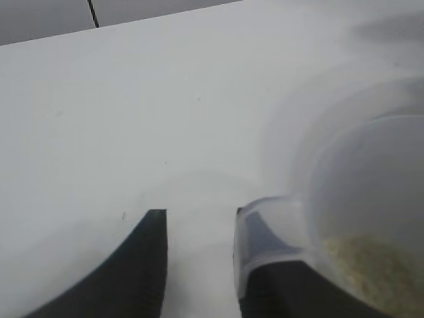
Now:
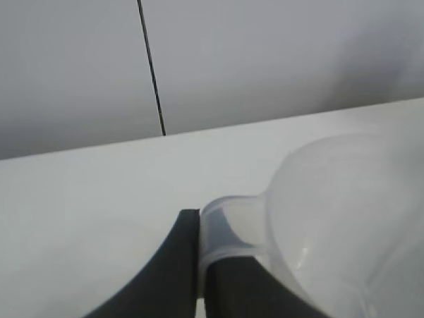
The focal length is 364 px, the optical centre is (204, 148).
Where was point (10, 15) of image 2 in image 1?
out of view
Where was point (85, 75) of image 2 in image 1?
out of view
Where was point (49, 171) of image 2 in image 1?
out of view
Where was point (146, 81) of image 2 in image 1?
out of view
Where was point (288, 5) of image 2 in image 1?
out of view
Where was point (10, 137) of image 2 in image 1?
out of view
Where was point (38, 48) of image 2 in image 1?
out of view
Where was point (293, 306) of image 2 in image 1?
on the gripper
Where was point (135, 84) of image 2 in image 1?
out of view
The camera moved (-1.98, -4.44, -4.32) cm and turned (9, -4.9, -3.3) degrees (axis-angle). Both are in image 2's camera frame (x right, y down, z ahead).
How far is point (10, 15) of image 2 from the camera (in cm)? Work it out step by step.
In image 1: out of view, so can't triangulate
Estimated depth ≈ 36.7 cm
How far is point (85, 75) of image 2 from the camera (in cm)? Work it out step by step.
In image 1: out of view, so can't triangulate
Estimated depth ≈ 41.9 cm
